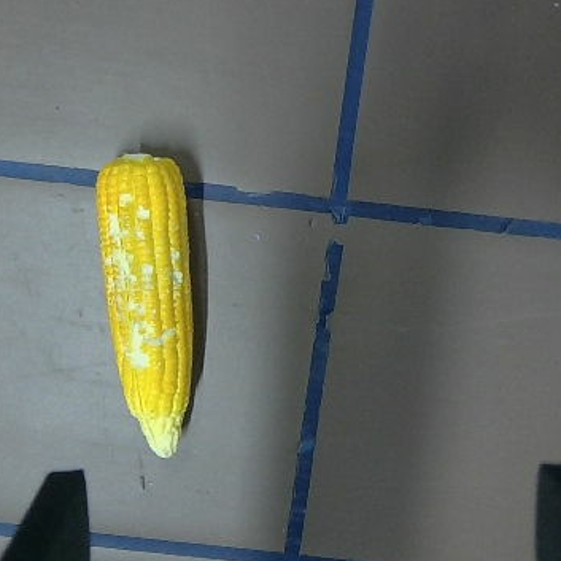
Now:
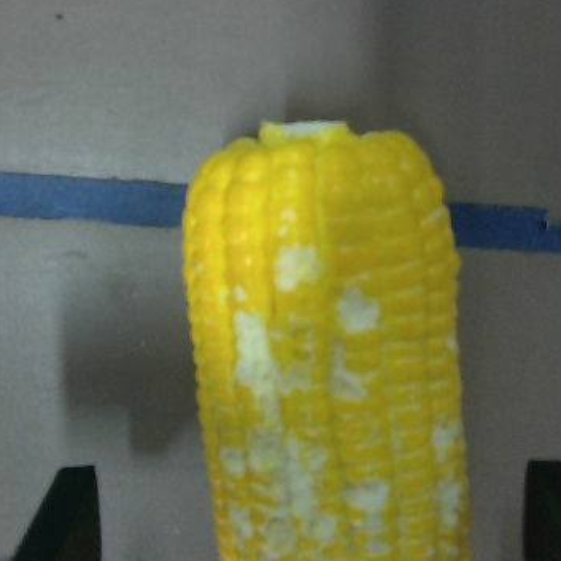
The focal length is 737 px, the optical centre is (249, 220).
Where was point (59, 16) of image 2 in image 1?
[57, 108]
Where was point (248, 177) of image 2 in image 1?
[114, 172]
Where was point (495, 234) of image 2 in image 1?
[217, 195]
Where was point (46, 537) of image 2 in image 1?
on the gripper
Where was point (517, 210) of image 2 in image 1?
[225, 187]
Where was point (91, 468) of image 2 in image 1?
on the gripper
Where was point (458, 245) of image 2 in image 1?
[203, 199]
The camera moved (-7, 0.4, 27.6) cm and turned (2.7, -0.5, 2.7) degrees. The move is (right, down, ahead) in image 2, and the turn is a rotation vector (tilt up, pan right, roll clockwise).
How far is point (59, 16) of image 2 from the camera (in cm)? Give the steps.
Match in image 1: (57, 108)
Lens distortion: small
With the camera's turn undone = (57, 108) rotated by (-2.7, 0.5, -2.7) degrees = (61, 152)
Shift in y = 152 - 16 = 136 px
Pixels from centre = 152 - 220 = -68 px
Depth = (focal length · move down - pixels from centre · move ahead) / shift = (737 · 0.4 - (-68) · 27.6) / 136 = (294.8 - (-1876.8)) / 136 = 2171.6 / 136 = 16.0 cm
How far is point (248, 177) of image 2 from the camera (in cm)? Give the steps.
Match in image 1: (114, 172)
Lens distortion: small
With the camera's turn undone = (114, 172) rotated by (-2.7, 0.5, -2.7) degrees = (120, 213)
Shift in x = 120 - 248 = -128 px
Pixels from centre = 120 - 249 = -129 px
Depth = (focal length · move right - pixels from centre · move ahead) / shift = (737 · (-7) - (-129) · 27.6) / (-128) = (-5159 - (-3560.4)) / (-128) = -1598.6 / (-128) = 12.5 cm
